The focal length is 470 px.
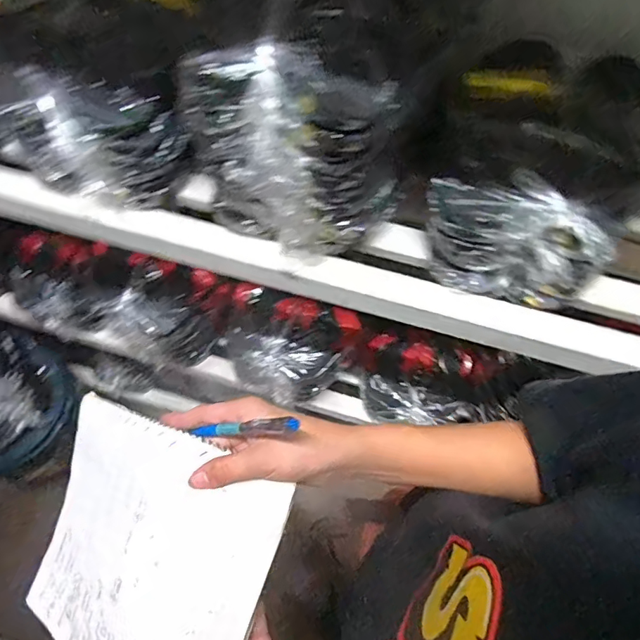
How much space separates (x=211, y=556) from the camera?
326mm

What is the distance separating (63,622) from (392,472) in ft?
0.989

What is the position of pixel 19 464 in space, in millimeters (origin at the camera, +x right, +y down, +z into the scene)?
(-687, 330, 1074)

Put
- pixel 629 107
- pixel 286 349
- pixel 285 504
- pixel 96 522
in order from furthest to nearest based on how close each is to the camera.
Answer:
1. pixel 286 349
2. pixel 629 107
3. pixel 96 522
4. pixel 285 504

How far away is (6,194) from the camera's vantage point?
533 mm

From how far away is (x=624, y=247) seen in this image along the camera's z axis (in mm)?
534

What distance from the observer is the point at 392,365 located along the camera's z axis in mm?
852

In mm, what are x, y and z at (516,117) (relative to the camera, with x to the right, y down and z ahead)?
(217, -223, 519)

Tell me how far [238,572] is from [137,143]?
1.296ft

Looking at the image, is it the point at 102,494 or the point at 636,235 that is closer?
the point at 102,494

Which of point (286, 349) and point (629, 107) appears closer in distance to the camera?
point (629, 107)

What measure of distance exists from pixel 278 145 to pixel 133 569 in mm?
332

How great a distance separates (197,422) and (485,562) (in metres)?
0.224

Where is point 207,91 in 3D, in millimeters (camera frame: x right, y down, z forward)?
(-86, -174, 356)

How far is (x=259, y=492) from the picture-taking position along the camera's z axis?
339 mm

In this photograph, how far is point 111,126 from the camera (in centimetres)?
44.3

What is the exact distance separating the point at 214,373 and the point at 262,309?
211 mm

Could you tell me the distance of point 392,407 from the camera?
2.736 feet

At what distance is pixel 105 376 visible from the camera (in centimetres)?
129.2

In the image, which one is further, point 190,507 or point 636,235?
point 636,235

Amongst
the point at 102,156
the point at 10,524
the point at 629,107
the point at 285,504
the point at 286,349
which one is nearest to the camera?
the point at 285,504

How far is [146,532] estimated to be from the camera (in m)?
0.345

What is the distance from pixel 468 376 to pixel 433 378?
0.062 metres
